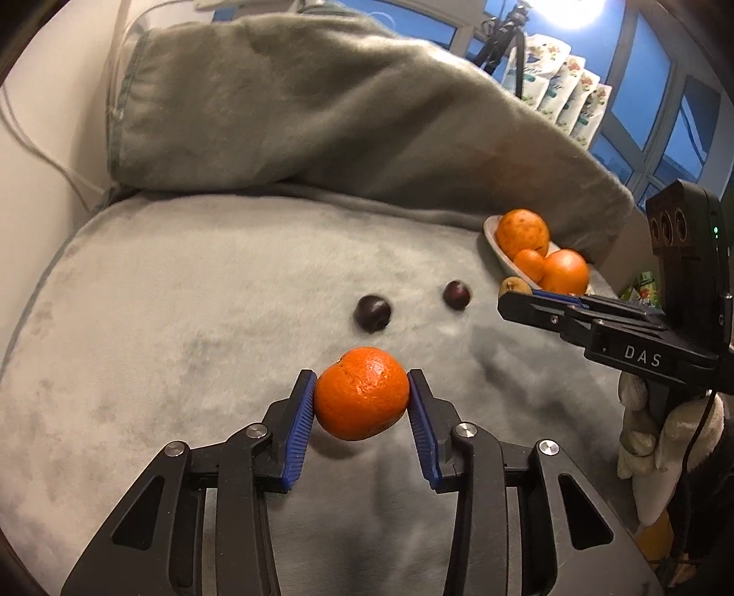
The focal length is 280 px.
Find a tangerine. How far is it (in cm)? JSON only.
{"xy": [363, 394], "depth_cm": 9.6}
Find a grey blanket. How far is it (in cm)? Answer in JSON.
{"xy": [330, 102], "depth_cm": 21.1}
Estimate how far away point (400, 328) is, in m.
0.193
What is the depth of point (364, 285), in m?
0.214
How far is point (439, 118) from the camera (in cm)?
24.8
